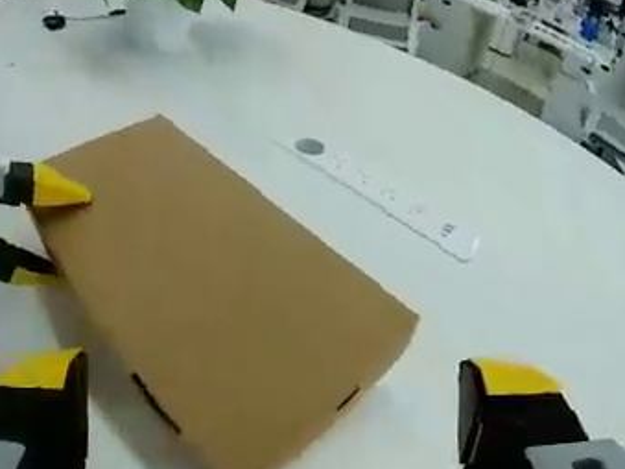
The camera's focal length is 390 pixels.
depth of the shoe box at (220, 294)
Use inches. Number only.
9
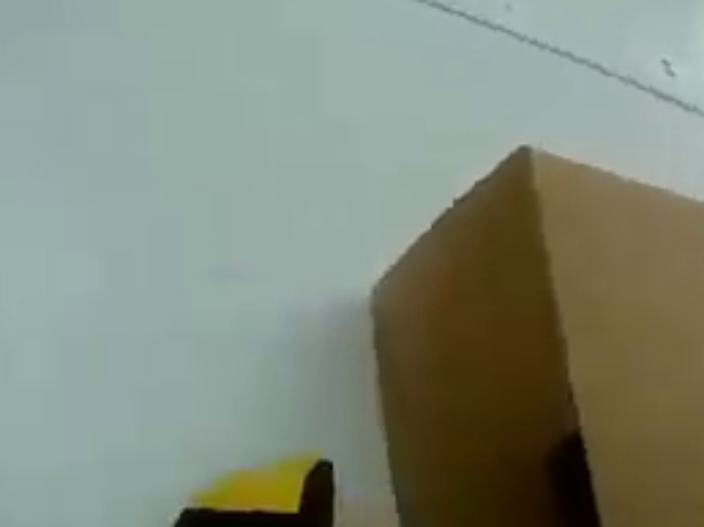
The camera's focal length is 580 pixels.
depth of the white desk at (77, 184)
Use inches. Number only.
7
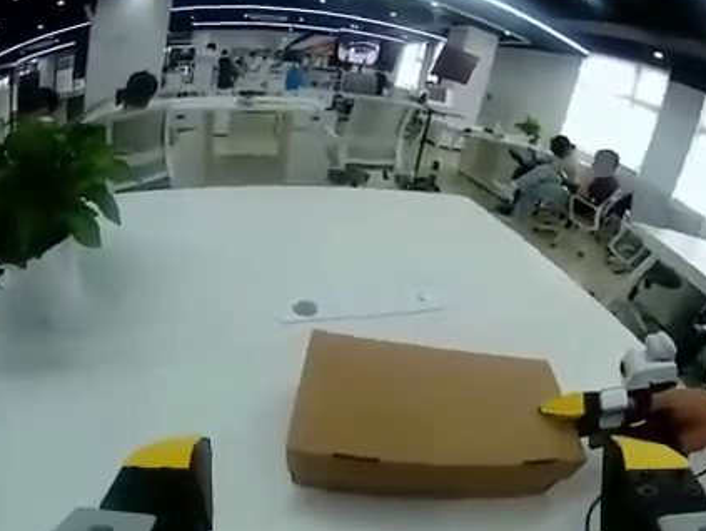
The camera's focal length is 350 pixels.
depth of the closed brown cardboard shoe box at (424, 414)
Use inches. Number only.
12
